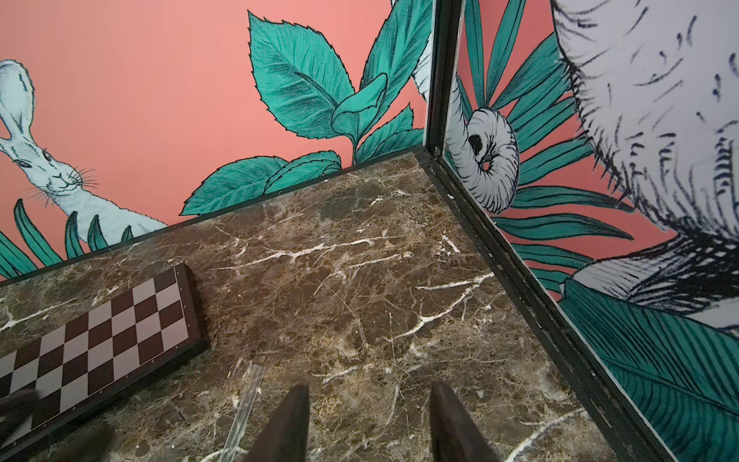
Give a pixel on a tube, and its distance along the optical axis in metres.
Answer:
(243, 409), 0.360 metres

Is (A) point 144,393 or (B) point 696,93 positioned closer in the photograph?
(B) point 696,93

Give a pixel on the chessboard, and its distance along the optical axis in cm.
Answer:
(87, 347), 39.2 cm

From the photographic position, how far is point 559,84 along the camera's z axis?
338 mm

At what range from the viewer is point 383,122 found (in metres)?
0.595

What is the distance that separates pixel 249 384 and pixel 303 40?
476mm

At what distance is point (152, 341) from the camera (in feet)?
1.278

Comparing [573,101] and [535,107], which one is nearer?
[573,101]

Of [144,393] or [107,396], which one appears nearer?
[107,396]

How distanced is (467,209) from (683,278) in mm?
299

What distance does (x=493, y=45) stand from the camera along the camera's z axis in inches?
16.64

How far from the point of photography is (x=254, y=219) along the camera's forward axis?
1.777 feet

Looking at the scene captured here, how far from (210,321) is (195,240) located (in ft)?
0.547

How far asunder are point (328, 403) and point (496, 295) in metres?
0.268

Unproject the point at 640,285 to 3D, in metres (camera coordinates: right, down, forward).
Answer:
(0.294, 0.055, 0.315)

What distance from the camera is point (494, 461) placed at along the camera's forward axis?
62mm

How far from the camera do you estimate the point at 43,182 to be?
45.3cm

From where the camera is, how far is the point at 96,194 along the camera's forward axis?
493 mm

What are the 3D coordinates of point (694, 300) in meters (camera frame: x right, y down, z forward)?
(0.302, 0.060, 0.271)
